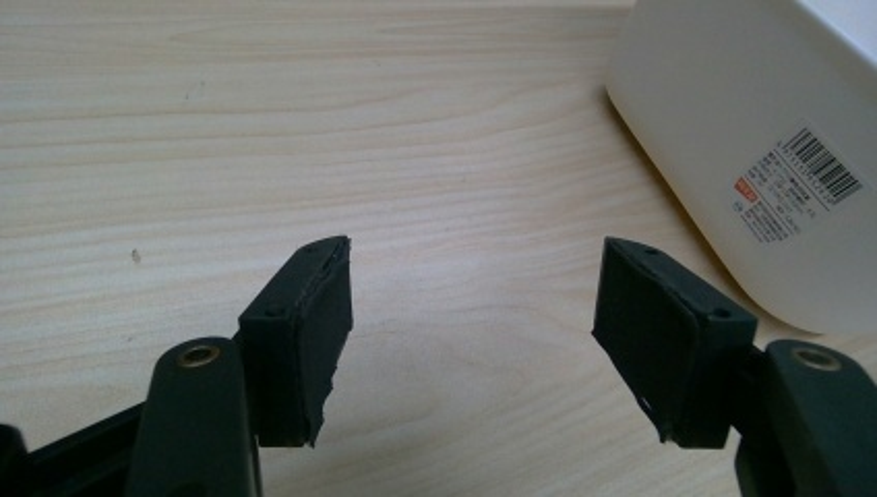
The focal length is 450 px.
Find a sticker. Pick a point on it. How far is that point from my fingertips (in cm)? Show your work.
Where the fingertips would meet: at (476, 278), depth ~ 11.4 cm
Sticker: at (799, 183), depth ~ 14.4 cm
Forward = object depth - fingertip depth = 14.4 - 11.4 = 3.0 cm
Right of the fingertips ~ 10.7 cm
Down from the fingertips ~ -2.9 cm
Straight-line distance = sqrt(forward**2 + right**2 + down**2) = sqrt(3.0**2 + 10.7**2 + (-2.9)**2) = 11.5 cm
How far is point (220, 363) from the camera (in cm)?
6.4
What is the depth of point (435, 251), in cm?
16.9
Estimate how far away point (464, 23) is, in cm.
25.5
